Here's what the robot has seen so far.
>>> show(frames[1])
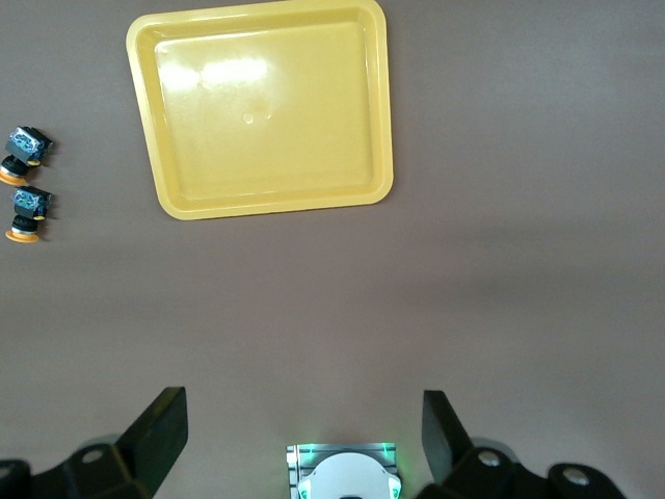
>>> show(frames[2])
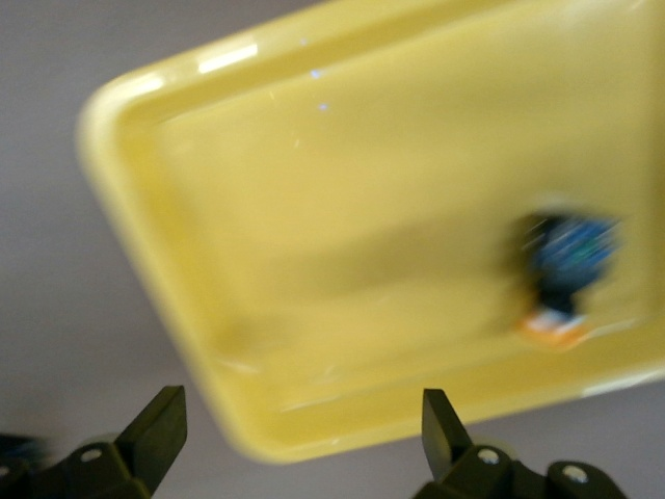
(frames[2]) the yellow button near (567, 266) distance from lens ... 0.229 meters
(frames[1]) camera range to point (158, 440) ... 0.126 meters
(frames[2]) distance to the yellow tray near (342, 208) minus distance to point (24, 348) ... -0.037 meters
